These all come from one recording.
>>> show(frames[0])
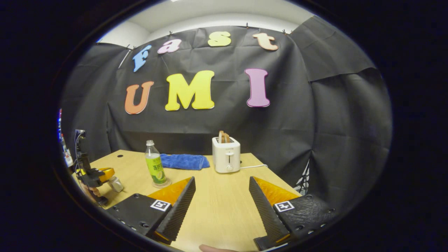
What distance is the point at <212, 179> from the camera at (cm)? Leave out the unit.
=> 51.6
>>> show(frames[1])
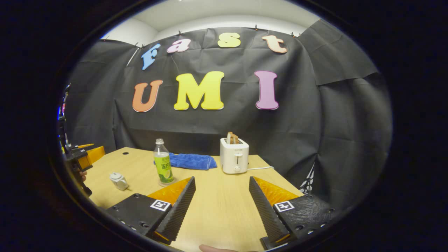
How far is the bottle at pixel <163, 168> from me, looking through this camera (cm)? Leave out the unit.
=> 39.8
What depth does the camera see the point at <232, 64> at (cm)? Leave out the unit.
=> 72.3
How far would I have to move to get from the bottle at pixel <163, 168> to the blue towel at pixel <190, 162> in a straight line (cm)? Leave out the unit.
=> 28.1
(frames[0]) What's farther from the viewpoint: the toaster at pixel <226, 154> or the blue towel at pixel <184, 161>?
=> blue towel
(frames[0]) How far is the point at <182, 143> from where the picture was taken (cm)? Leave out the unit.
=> 84.4
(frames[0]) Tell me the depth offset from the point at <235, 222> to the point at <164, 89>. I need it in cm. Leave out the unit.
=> 52.8
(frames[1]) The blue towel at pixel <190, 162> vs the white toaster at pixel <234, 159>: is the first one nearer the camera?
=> Nope
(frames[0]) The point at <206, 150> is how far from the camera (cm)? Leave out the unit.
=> 85.1
